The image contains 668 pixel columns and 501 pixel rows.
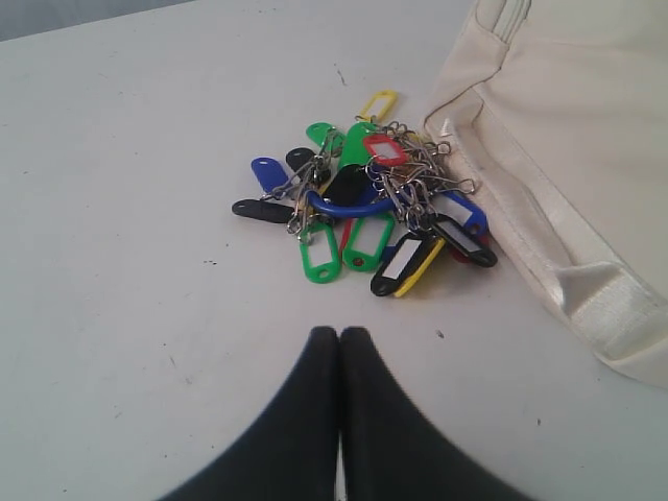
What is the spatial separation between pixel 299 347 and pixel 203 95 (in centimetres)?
29.3

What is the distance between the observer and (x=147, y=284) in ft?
1.032

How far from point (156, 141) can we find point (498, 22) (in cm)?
27.8

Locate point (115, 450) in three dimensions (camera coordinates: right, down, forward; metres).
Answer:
(-0.101, 0.104, 0.241)

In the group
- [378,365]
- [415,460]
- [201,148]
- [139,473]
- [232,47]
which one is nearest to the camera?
[415,460]

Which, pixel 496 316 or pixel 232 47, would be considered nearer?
pixel 496 316

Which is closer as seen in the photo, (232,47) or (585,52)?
(585,52)

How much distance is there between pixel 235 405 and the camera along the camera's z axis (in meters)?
0.251

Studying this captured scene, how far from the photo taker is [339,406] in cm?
9.3

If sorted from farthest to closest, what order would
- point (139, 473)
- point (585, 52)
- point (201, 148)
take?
point (201, 148), point (585, 52), point (139, 473)

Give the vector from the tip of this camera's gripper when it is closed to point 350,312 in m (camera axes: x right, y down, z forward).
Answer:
(0.008, 0.015, 0.163)

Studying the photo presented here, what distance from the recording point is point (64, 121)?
0.472 meters

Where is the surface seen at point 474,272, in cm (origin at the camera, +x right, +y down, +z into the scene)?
(8.0, 2.6, 29.2)

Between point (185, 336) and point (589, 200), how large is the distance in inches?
8.72

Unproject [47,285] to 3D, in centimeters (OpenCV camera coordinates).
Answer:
(-17.8, 3.6, 32.4)

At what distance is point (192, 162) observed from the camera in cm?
40.1

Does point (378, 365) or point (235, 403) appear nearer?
point (378, 365)

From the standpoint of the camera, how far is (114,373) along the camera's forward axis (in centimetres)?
27.2

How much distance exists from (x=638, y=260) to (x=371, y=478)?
0.697 feet

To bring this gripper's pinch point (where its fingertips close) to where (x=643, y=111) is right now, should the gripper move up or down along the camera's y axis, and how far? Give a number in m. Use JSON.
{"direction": "up", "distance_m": 0.087}

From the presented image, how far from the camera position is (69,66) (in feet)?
1.816

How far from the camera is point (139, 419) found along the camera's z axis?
251 mm

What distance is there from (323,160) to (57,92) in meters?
0.316

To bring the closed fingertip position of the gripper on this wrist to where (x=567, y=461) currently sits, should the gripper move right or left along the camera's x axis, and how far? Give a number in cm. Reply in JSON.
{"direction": "right", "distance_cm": 9.6}

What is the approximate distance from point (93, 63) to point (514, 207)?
0.478 meters

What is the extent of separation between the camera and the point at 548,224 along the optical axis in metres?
0.266

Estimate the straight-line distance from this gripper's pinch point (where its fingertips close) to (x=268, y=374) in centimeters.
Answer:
15.1
